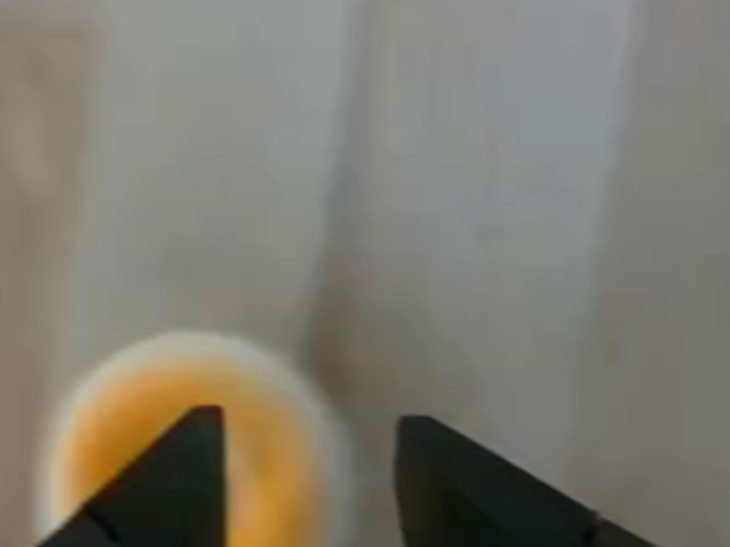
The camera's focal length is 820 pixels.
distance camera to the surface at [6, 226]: 5 inches
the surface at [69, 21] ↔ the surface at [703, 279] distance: 5 inches
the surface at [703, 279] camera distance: 6 inches
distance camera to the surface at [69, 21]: 5 inches
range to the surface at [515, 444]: 6 inches
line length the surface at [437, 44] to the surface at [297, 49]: 1 inch
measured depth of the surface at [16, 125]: 5 inches
